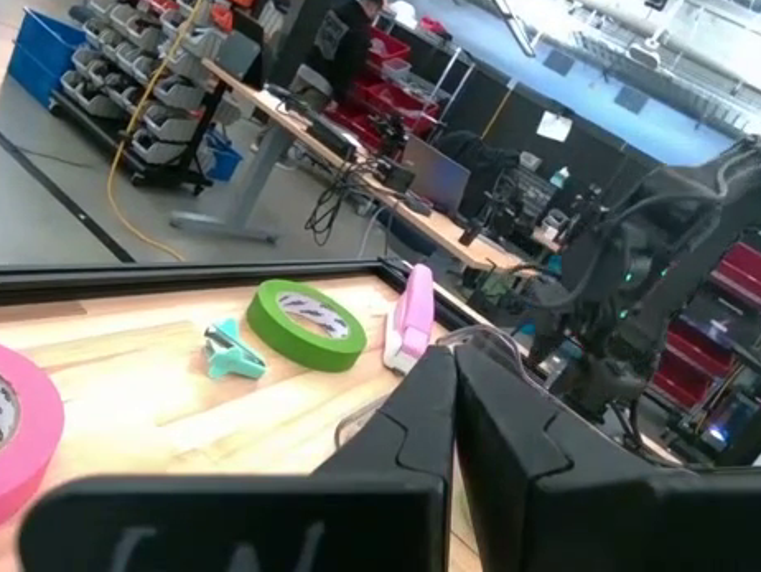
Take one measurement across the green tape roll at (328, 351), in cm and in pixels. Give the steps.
True size ≈ 11.4 cm
Edge pixels: (255, 295), (358, 357)
Apparent size = √((358 - 255)² + (357 - 295)²) = 120 px
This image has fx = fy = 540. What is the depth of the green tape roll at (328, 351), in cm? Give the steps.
Distance = focal length · true size / apparent size = 540 · 11.4 / 120 = 51.3 cm
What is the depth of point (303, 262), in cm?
67.2
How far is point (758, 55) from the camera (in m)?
3.785
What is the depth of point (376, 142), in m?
2.758
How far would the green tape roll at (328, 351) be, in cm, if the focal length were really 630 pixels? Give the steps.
Distance = focal length · true size / apparent size = 630 · 11.4 / 120 = 59.9 cm
